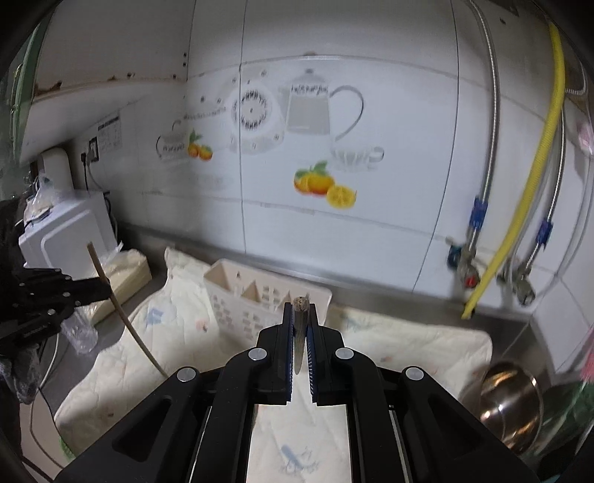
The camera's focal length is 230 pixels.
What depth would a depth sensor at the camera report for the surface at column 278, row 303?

Measured from the camera, the surface at column 278, row 303 is 36.3 cm away.

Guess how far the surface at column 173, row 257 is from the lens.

Measured from the camera, the surface at column 173, row 257 is 47.2 cm away.

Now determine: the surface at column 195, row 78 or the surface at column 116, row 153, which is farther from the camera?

When the surface at column 195, row 78 and the surface at column 116, row 153 are compared by camera distance, the farther is the surface at column 116, row 153.

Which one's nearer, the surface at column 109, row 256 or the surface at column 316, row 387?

Comparing how far the surface at column 109, row 256 and the surface at column 316, row 387 are from the camera, the nearer is the surface at column 316, row 387.

